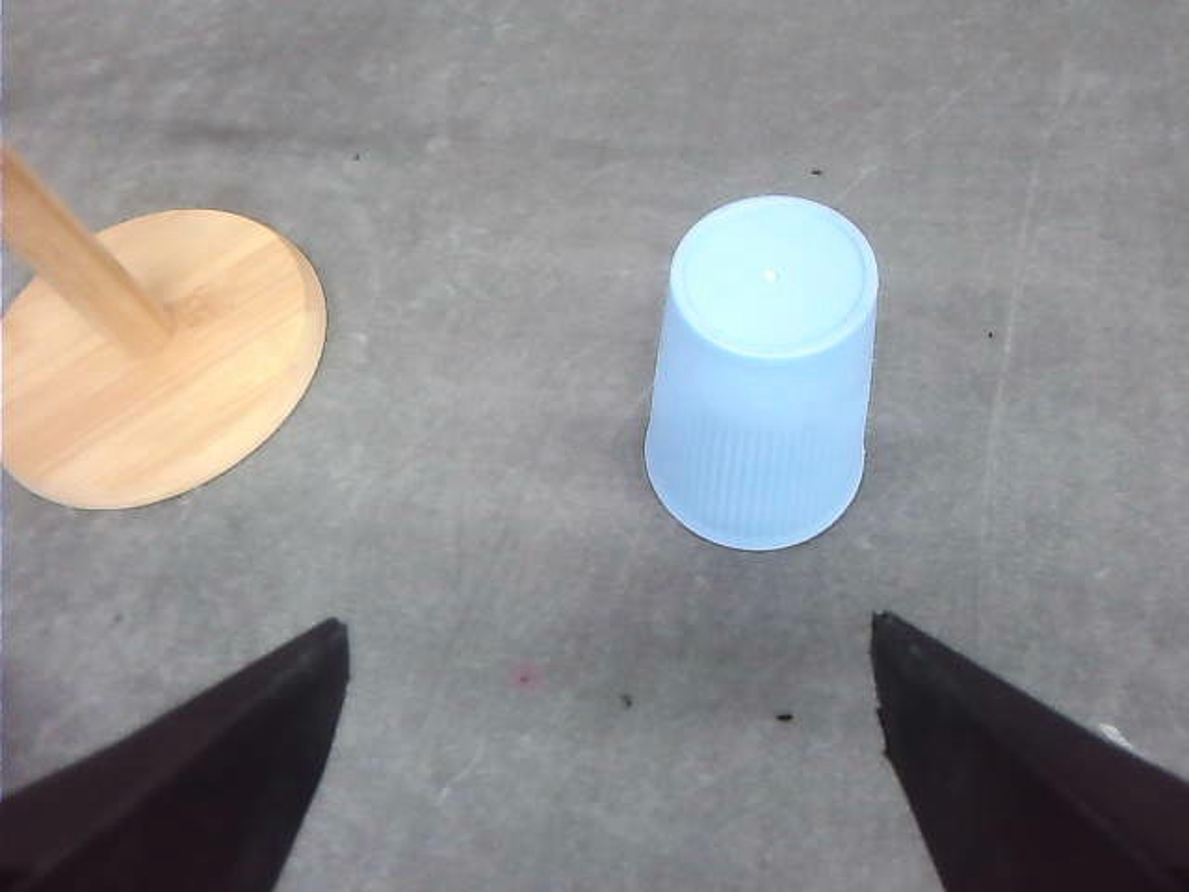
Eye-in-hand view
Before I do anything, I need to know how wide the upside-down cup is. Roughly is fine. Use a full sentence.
The true width of the upside-down cup is 65 millimeters.

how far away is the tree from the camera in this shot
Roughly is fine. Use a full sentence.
The camera's distance to the tree comes out to 359 millimeters.

